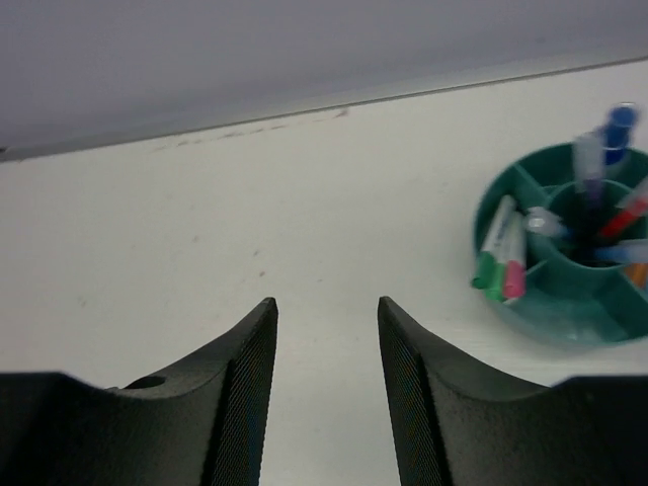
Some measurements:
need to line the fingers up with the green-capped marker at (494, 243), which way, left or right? right
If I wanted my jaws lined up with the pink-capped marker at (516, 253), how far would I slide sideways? right 133 mm
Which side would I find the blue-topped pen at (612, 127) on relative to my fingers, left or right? right
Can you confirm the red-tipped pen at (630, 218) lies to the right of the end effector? yes
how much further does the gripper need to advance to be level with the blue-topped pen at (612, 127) 124 mm
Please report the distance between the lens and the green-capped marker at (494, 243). 288 mm
